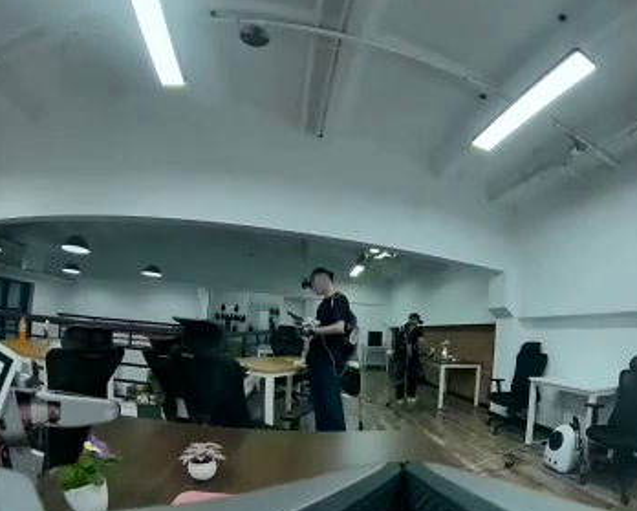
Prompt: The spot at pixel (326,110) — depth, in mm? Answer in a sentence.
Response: The spot at pixel (326,110) lies at roughly 2971 mm from the camera.

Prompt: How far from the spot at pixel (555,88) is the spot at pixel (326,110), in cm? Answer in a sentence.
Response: The spot at pixel (555,88) lies at a distance from the spot at pixel (326,110) of about 218.6 cm.

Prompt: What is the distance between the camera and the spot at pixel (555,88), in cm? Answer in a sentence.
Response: The spot at pixel (555,88) lies at roughly 130.9 cm from the camera.

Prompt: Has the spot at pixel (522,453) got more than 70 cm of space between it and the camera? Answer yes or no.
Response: Yes

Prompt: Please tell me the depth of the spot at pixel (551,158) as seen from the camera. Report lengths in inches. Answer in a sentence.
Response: The spot at pixel (551,158) appears at a camera distance of 90.3 in.

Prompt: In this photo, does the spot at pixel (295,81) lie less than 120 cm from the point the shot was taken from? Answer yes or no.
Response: No

